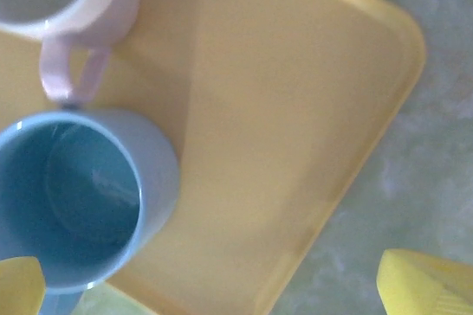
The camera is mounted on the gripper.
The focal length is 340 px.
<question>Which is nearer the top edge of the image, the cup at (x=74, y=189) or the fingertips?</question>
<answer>The cup at (x=74, y=189).</answer>
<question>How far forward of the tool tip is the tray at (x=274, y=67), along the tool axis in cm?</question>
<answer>17.0 cm.</answer>
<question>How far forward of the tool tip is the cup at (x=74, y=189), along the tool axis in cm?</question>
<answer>14.0 cm.</answer>
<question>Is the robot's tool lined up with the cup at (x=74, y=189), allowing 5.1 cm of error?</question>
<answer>No.</answer>
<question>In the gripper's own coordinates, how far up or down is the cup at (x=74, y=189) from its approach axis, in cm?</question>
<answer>6.6 cm down.</answer>
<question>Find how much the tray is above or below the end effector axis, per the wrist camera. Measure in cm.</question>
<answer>1.6 cm up.</answer>
